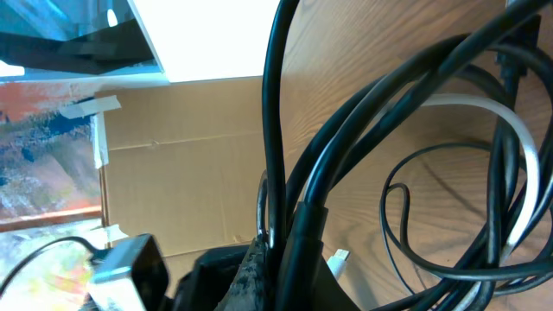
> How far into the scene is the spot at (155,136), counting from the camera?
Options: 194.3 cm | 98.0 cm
98.0 cm
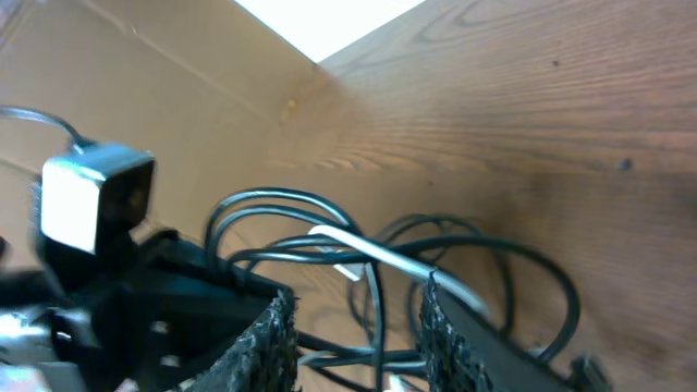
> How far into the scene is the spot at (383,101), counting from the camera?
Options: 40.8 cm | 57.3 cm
57.3 cm
